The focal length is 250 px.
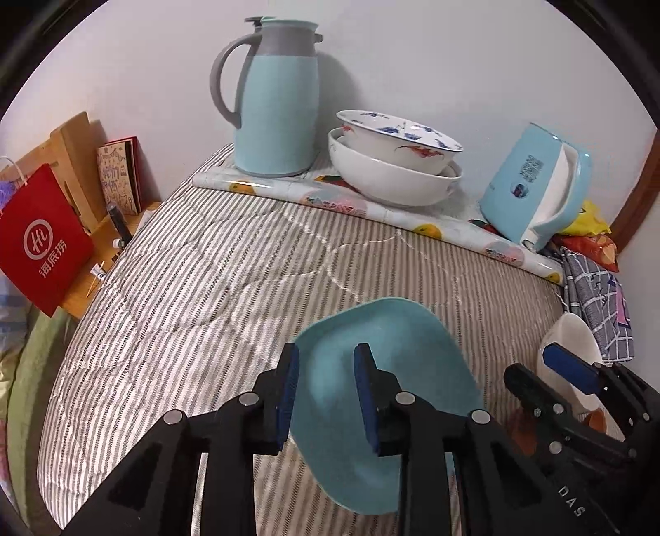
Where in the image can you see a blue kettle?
(536, 185)

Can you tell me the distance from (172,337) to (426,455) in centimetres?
22.0

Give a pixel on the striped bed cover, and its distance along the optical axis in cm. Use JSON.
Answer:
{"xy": [206, 288], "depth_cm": 23.1}

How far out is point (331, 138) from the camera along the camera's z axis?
28.2 centimetres

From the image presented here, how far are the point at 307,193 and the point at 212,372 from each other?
230mm

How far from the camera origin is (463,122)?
1.075 ft

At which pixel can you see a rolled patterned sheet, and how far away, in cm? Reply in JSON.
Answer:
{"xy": [371, 206], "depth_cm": 29.7}

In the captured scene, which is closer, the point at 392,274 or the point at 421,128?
the point at 392,274

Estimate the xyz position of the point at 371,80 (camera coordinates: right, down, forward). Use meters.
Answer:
(0.073, -0.338, 0.309)

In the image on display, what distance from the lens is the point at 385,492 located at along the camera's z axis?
5.14 inches

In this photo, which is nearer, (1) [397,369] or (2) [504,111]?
(1) [397,369]

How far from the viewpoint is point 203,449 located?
0.213ft

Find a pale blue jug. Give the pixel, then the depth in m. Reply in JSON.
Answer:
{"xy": [276, 103], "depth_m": 0.259}

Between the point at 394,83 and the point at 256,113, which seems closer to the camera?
the point at 256,113

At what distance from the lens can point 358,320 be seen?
0.609ft

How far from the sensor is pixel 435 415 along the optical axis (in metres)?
0.068

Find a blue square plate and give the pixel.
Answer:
(396, 371)

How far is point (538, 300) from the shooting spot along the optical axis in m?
0.279

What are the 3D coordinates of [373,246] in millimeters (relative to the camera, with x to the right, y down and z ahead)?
(55, -46, 287)

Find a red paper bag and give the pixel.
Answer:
(41, 243)

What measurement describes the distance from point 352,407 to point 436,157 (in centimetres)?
27.4

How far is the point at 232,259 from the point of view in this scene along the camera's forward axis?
0.256 meters

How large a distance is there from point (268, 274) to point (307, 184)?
0.453ft
